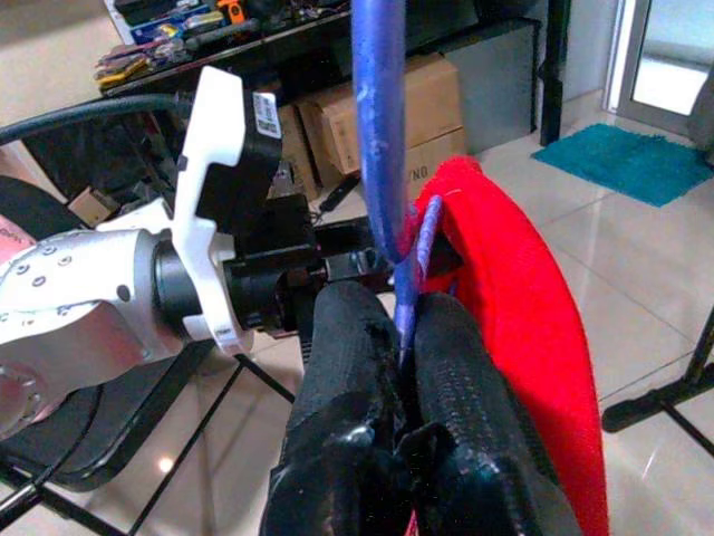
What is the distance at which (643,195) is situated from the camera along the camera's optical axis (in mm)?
1202

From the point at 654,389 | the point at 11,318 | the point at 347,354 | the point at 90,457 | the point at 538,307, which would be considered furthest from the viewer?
the point at 654,389

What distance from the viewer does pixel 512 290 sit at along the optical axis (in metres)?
0.116

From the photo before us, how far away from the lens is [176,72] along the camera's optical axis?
1.094 metres

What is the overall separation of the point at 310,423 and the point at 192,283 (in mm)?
144

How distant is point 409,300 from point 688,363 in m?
1.062

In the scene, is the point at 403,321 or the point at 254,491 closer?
the point at 403,321

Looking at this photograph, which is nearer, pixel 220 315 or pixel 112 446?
pixel 220 315

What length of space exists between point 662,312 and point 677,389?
0.190 m

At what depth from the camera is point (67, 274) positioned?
18.5 cm

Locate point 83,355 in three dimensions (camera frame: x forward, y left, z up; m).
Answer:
(0.187, 0.114, -0.038)

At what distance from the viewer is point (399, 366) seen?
0.072m

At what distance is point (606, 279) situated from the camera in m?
1.053

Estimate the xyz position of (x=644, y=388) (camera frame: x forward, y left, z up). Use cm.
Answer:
(88.5, -56.3, -24.2)

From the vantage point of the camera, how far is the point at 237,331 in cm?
19.1

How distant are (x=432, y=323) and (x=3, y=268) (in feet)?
0.641

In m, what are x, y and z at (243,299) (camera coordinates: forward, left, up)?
(0.186, 0.047, -0.015)

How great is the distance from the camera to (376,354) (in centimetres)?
6.7

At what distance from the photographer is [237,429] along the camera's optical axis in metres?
1.034

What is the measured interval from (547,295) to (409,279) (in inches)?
1.93

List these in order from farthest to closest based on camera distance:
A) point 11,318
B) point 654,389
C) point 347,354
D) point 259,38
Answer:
point 259,38 → point 654,389 → point 11,318 → point 347,354

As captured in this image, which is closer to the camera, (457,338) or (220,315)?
(457,338)
